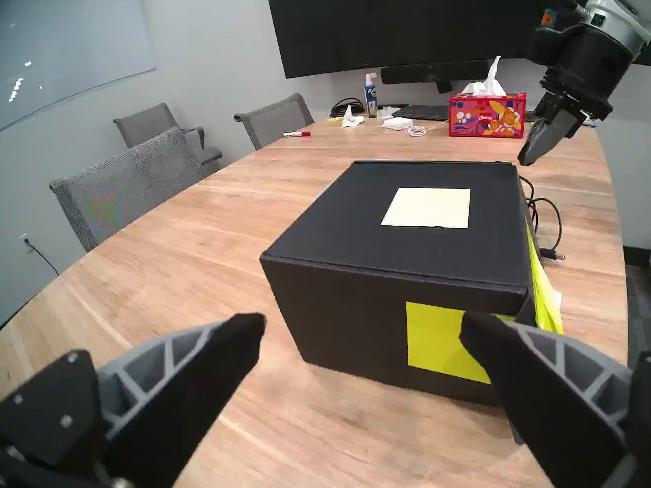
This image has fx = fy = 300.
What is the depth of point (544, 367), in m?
0.07
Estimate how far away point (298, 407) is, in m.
0.30
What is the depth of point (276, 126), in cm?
131.0
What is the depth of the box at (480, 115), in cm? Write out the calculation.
Real size ≈ 22.3 cm
Endpoints: (449, 115), (525, 115)
Apparent size = 525 - 449 = 76 px
Depth = focal length * real size / apparent size = 300 * 22.3 / 76 = 88.0 cm
